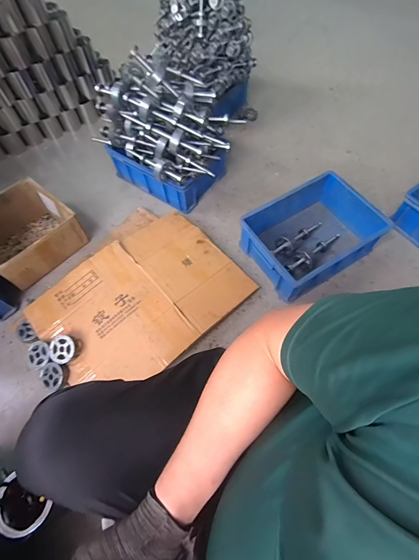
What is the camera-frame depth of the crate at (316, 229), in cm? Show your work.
Edges: (259, 267), (364, 197)
True span across the line of sight ≈ 42.8 cm
Span in the image = √((364 - 259)² + (267 - 197)²) = 126 px
Focal length ≈ 290 px
Depth = focal length · true span / span in the image = 290 · 42.8 / 126 = 98.5 cm
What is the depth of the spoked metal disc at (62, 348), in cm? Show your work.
Edges: (62, 334), (62, 364)
True span across the line of sight ≈ 8.6 cm
Span in the image = 364 - 334 = 30 px
Depth = focal length · true span / span in the image = 290 · 8.6 / 30 = 83.1 cm
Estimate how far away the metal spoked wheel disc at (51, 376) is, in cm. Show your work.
Edges: (51, 362), (51, 391)
True span across the line of sight ≈ 8.3 cm
Span in the image = 391 - 362 = 29 px
Depth = focal length · true span / span in the image = 290 · 8.3 / 29 = 83.0 cm
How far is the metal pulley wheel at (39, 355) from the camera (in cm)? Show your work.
Edges: (38, 340), (38, 370)
True span across the line of sight ≈ 8.6 cm
Span in the image = 370 - 340 = 30 px
Depth = focal length · true span / span in the image = 290 · 8.6 / 30 = 83.1 cm
